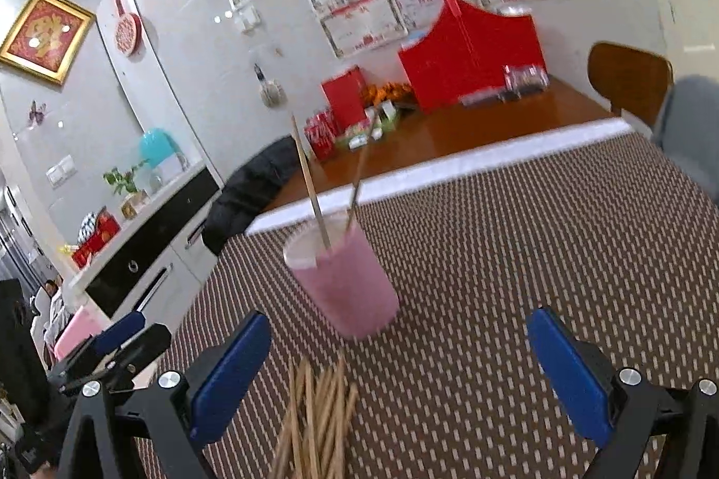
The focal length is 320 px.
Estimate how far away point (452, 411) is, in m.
0.22
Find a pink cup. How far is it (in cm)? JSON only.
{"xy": [345, 280], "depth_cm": 28.7}
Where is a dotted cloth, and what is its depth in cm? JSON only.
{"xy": [467, 455], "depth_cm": 18.6}
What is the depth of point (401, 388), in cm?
25.6
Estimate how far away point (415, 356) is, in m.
0.28
